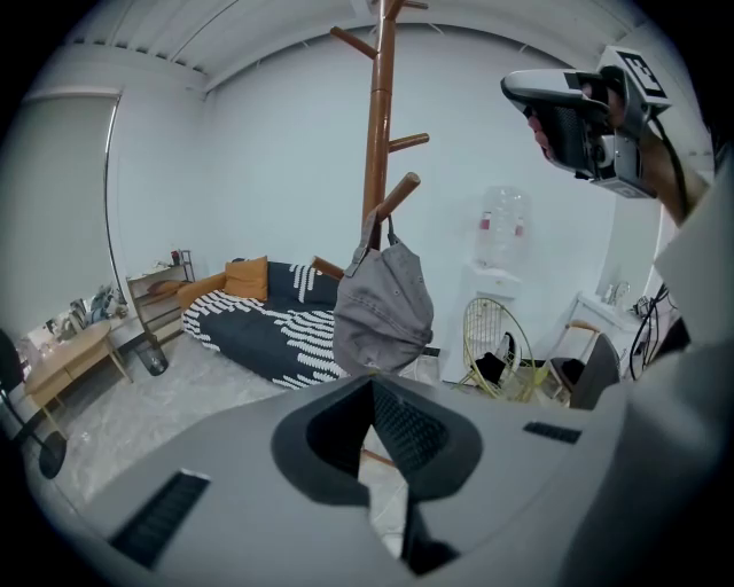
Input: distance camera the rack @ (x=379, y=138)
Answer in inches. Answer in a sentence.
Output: The camera sees the rack @ (x=379, y=138) at a depth of 7.8 inches.
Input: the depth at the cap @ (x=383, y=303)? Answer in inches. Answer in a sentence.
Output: The z-distance from the camera to the cap @ (x=383, y=303) is 7.5 inches.
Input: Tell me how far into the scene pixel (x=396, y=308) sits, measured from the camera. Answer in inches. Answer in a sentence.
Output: From the lens, pixel (x=396, y=308) is about 7.2 inches away.
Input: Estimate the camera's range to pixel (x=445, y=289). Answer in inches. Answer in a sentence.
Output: Along the camera's viewing axis, pixel (x=445, y=289) is 45.5 inches out.
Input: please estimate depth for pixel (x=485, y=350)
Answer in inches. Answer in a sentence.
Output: Relative to the camera, pixel (x=485, y=350) sits at a depth of 37.2 inches.
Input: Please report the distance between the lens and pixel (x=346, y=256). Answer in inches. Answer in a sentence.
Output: In camera coordinates, pixel (x=346, y=256) has a depth of 50.1 inches.
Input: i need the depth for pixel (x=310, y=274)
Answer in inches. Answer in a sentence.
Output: In camera coordinates, pixel (x=310, y=274) has a depth of 53.3 inches.
